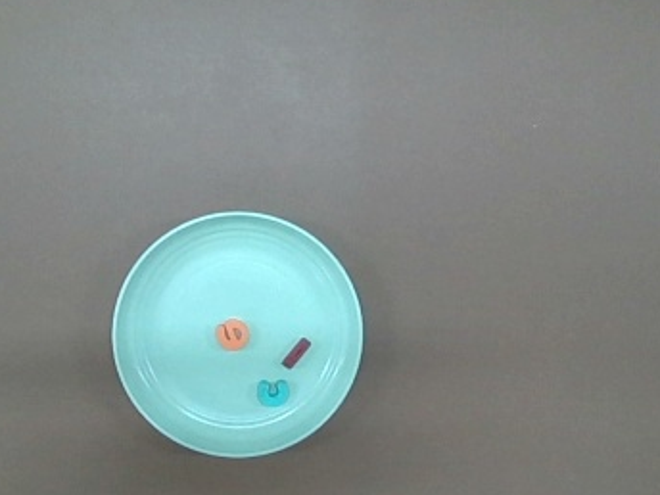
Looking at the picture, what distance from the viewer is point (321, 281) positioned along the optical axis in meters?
0.604

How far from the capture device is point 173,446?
608mm

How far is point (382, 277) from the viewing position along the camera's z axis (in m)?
0.621

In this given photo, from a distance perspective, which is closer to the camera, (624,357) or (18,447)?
(18,447)

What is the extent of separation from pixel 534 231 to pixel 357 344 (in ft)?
0.585

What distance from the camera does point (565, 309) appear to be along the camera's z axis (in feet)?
2.104

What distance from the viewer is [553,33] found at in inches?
24.54

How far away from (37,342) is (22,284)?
0.048 m

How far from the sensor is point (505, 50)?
62.0 cm

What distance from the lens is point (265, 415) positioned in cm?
60.9

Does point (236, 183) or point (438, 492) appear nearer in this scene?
point (236, 183)

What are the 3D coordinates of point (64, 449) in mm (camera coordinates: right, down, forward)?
(-221, 168, 598)

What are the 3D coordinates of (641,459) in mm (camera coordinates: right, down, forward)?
(275, 188, 660)

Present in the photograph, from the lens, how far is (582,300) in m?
0.643

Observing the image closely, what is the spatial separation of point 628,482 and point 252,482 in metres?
0.333

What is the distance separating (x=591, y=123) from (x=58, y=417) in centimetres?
50.4

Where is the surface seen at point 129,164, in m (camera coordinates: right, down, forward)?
(-0.160, -0.066, 0.589)

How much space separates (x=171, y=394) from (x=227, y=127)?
0.724ft

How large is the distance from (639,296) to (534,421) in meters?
0.140

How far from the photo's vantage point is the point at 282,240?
1.961ft

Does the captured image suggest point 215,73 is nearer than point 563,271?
Yes
